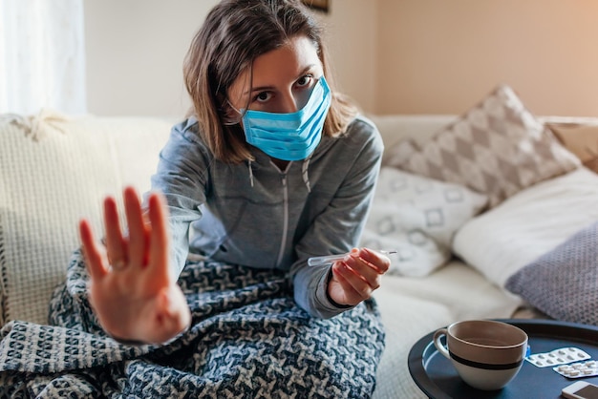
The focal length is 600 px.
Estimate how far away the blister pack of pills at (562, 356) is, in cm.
89.7
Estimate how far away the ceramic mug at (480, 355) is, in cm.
79.8
